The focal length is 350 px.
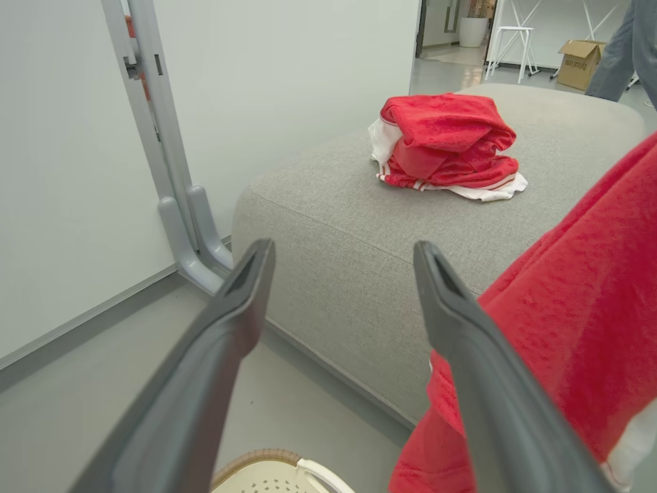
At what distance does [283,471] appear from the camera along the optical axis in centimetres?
39.8

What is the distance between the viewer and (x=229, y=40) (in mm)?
686

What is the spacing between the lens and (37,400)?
0.598 metres

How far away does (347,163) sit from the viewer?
543 millimetres

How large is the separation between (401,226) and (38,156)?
21.79 inches

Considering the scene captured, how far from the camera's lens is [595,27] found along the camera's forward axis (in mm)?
2628

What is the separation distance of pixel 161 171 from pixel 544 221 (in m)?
0.659

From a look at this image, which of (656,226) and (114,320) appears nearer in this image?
(656,226)

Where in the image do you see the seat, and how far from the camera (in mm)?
(333, 237), 445 mm

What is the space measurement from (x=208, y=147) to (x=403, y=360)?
1.938ft

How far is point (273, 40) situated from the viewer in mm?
765

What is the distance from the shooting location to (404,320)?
391 mm

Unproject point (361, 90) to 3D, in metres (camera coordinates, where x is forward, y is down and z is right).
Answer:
(1.082, -0.494, 0.105)

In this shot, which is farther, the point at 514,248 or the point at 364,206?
the point at 364,206

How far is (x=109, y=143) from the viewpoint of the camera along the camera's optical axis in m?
0.593

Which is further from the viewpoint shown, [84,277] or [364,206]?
[84,277]

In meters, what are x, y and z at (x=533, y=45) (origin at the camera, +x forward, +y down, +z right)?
(3.024, -1.840, 1.876)

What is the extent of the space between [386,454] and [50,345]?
0.672 meters
